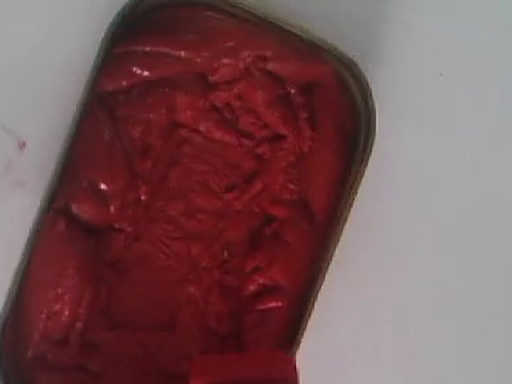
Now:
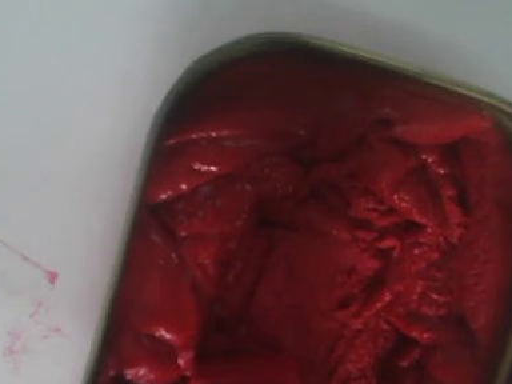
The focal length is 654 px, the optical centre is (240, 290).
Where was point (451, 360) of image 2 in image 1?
[294, 225]
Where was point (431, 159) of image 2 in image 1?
[293, 90]
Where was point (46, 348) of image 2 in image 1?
[13, 201]
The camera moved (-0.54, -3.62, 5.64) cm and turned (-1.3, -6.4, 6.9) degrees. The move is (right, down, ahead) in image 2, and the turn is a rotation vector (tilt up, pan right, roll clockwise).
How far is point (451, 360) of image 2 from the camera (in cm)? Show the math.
Match in image 1: (294, 225)
Lens distortion: small
Without the rotation = (294, 225) rotated by (1.3, 6.4, -6.9) degrees = (359, 198)
Parallax in y = 198 - 360 = -162 px
Pixels from centre = 198 - 290 = -92 px
Depth = (focal length * move down - pixels from centre * move ahead) / parallax = (654 * (-3.62) - (-92) * 5.64) / (-162) = (-2367.48 - (-518.88)) / (-162) = -1848.6 / (-162) = 11.4 cm
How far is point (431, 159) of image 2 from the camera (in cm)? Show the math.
Match in image 1: (293, 90)
Lens distortion: small
Without the rotation = (293, 90) rotated by (1.3, 6.4, -6.9) degrees = (342, 61)
Parallax in y = 61 - 159 = -98 px
Pixels from centre = 61 - 290 = -229 px
Depth = (focal length * move down - pixels from centre * move ahead) / parallax = (654 * (-3.62) - (-229) * 5.64) / (-98) = (-2367.48 - (-1291.56)) / (-98) = -1075.92 / (-98) = 11.0 cm
